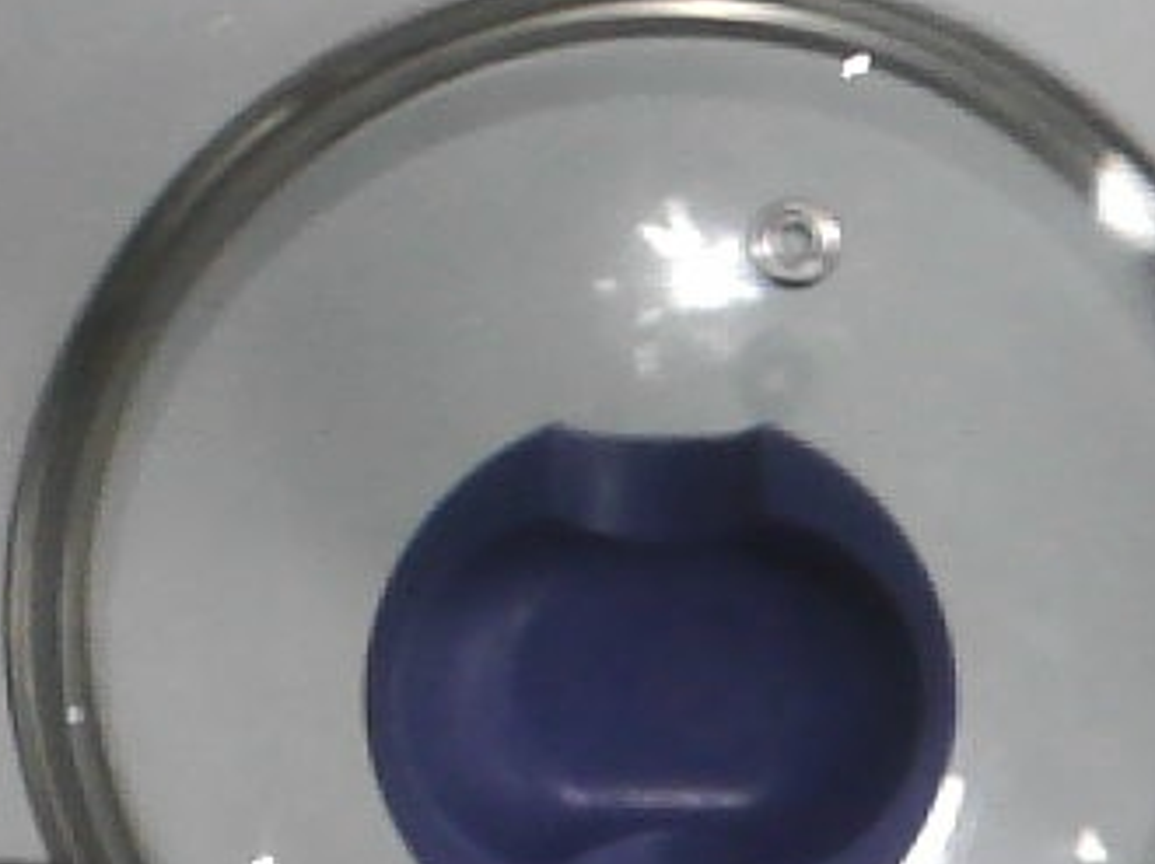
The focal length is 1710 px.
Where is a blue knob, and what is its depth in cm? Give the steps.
Location: (670, 690)
Edges: (365, 697), (953, 697)
Size in the image = 953 - 365 = 588 px
True size: about 6.1 cm
Depth = focal length * true size / size in the image = 1710 * 6.1 / 588 = 17.7 cm
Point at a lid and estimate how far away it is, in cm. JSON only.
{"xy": [673, 610], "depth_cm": 18.6}
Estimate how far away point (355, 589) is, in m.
0.234
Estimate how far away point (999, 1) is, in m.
0.225
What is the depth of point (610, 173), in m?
0.228
